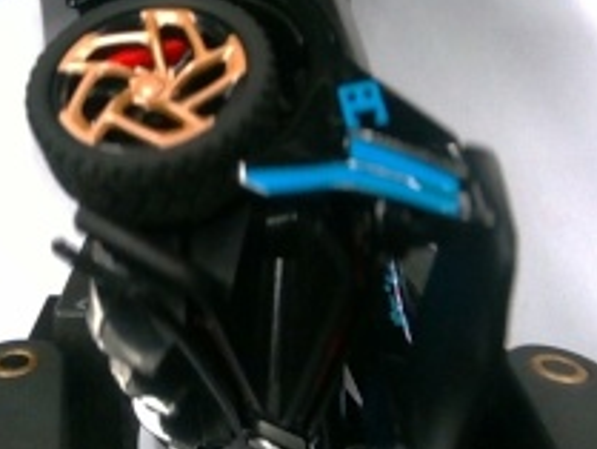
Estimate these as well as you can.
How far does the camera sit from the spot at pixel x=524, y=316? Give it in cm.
around 12.0 cm
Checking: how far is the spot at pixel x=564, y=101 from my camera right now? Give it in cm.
around 14.2 cm
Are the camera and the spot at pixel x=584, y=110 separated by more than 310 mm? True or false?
false
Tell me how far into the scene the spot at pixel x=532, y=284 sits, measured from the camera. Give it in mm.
around 123 mm
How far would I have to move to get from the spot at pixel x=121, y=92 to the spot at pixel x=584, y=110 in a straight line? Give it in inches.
around 4.4 in
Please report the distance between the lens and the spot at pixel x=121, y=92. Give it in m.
around 0.062 m
